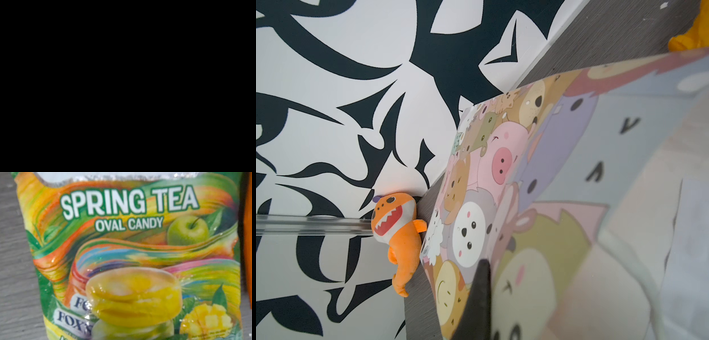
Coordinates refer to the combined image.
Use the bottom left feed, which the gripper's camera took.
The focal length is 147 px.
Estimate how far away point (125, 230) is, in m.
0.076
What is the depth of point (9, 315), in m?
0.113
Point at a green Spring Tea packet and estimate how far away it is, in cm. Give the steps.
Position in the image: (130, 260)
Edge pixels: (32, 258), (239, 258)
Size in the image = 239 − 32 = 207 px
True size ≈ 11.8 cm
Depth = focal length × true size ÷ size in the image = 147 × 11.8 ÷ 207 = 8.4 cm
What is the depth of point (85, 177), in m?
0.070
